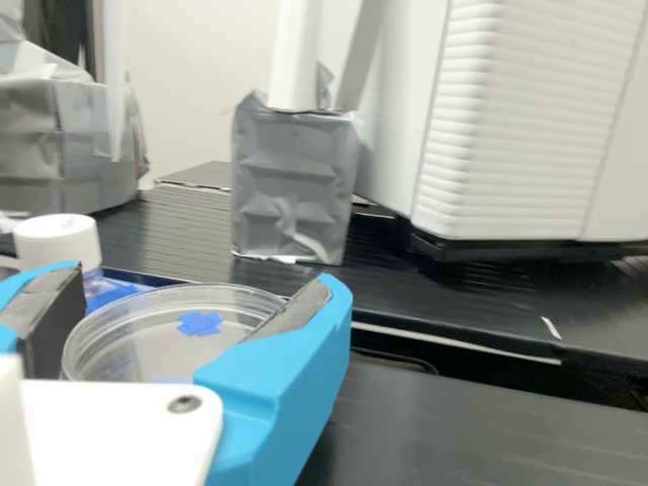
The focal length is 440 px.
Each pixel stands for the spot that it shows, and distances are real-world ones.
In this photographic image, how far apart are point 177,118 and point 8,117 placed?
2.512 ft

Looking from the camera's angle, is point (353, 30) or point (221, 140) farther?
point (221, 140)

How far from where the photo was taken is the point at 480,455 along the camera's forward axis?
15.6cm

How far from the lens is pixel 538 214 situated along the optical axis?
322mm

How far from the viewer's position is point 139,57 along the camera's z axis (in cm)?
106.4

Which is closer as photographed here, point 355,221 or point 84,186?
point 84,186

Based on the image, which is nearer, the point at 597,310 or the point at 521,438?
the point at 521,438

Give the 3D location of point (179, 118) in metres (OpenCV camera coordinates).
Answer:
(-0.364, -0.304, 1.090)

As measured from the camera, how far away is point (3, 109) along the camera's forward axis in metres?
0.359

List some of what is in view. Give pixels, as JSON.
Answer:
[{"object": "dish", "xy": [152, 330]}]

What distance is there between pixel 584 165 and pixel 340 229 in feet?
0.595

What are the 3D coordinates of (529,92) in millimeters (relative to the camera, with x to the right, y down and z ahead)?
(128, -96, 284)

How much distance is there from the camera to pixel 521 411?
180mm

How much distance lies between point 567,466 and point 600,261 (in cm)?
31.4

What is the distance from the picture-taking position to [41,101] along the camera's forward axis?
1.180ft

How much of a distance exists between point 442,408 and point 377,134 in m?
0.254

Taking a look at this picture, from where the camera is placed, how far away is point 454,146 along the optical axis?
11.47 inches

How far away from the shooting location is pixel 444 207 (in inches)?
11.86
